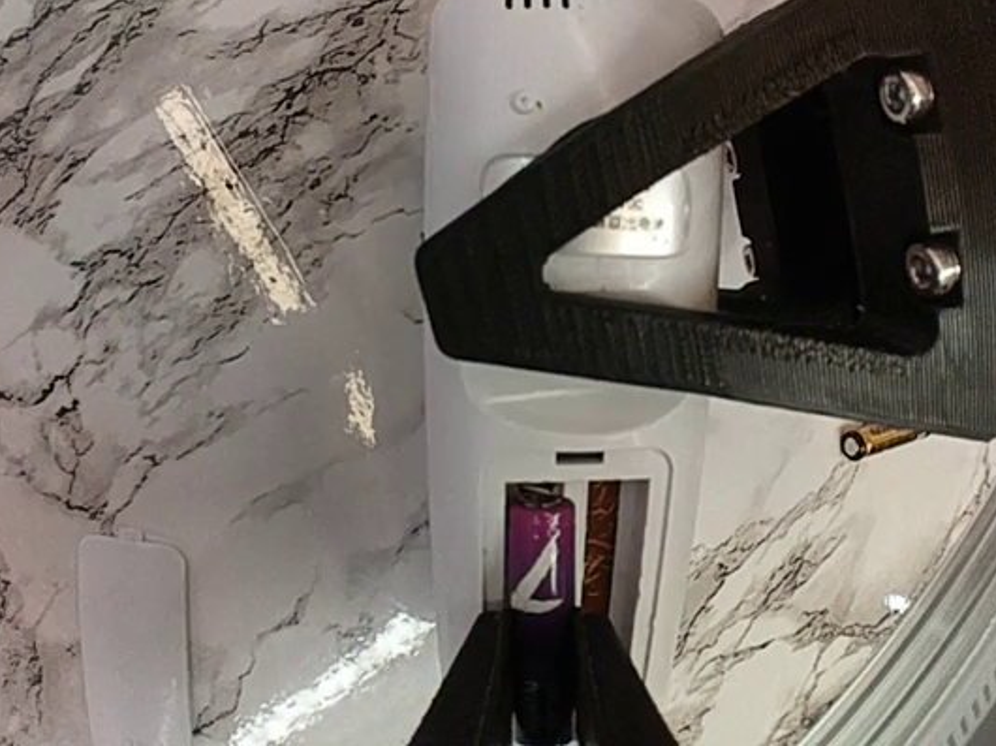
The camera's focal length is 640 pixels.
If this photo were printed on thin paper and viewed through the back against a light, would the gold battery at pixel column 855, row 444 appear to the left or right of the dark blue-purple battery at pixel column 544, row 540?
Answer: left
In the camera view, which side of the gold battery at pixel column 855, row 444, left or right, faces toward the gripper?
Answer: left
If they were matching objects, which would take up fewer pixels in this wrist-camera shot, the dark blue-purple battery at pixel column 544, row 540 or the gold battery at pixel column 855, row 444?
Answer: the gold battery
A rope from the camera is just long enough to reach the gold battery at pixel column 855, row 444. Would it reach the dark blue-purple battery at pixel column 544, row 540 too?
Answer: yes
